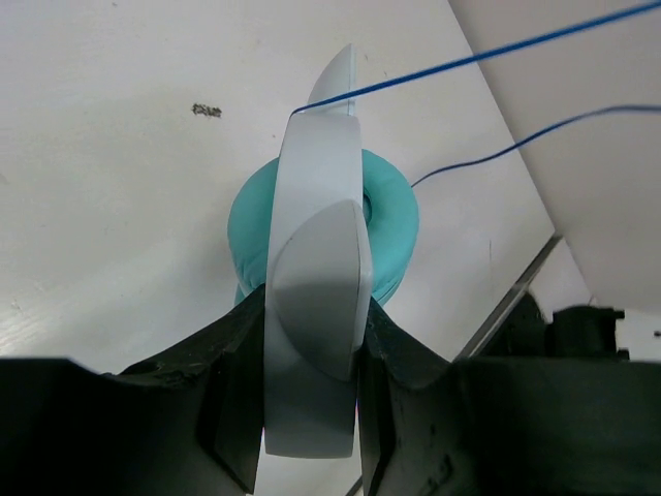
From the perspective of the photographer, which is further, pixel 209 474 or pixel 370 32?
pixel 370 32

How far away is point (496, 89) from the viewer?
2.419ft

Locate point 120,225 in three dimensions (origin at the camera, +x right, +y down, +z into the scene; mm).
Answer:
(-166, -20, 319)

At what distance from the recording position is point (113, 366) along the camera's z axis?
11.64 inches

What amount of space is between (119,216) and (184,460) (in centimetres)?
30.1

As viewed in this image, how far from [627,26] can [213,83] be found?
59.4 cm

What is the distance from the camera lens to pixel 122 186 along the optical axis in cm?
32.6

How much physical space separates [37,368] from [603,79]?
79.0 cm

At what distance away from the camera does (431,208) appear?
555mm

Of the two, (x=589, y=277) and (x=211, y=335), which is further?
(x=589, y=277)

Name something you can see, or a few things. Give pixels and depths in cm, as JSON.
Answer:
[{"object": "teal cup", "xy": [399, 217], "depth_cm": 16.6}, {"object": "headband", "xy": [315, 259], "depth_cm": 11.6}]

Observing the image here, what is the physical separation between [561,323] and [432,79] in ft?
1.315

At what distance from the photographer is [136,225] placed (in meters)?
0.326

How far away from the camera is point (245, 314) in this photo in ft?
0.385

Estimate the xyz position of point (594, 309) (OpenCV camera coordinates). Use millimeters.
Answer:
(320, 70, 486)

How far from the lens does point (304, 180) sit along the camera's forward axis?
129mm

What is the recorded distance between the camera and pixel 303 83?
0.466 m

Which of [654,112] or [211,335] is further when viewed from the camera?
[654,112]
